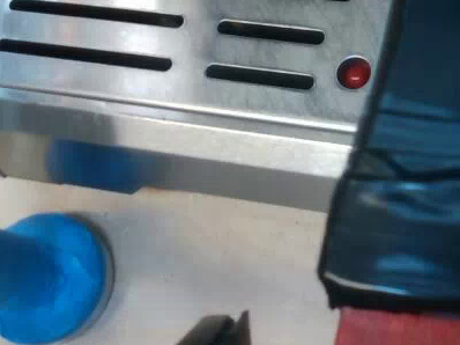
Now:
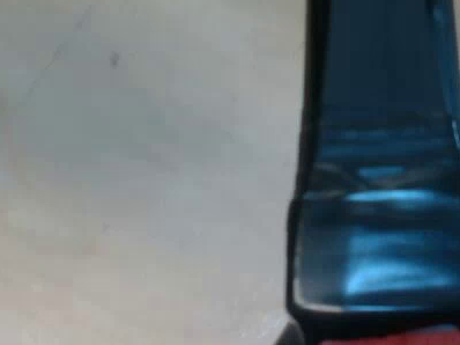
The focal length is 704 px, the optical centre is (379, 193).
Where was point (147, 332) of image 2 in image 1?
out of view
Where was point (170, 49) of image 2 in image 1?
out of view
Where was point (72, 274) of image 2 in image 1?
out of view
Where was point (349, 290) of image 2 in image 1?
moved
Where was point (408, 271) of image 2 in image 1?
moved
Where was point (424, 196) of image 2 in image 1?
moved
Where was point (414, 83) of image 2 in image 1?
moved
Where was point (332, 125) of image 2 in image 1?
moved
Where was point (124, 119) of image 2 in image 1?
out of view
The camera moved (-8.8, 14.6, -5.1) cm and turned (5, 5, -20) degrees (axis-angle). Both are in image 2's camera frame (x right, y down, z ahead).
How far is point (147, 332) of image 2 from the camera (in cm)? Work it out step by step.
Match in image 1: out of view, so can't triangulate
Estimated depth ≈ 24.7 cm
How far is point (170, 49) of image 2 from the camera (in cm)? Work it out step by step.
Match in image 1: out of view, so can't triangulate
Estimated depth ≈ 28.9 cm
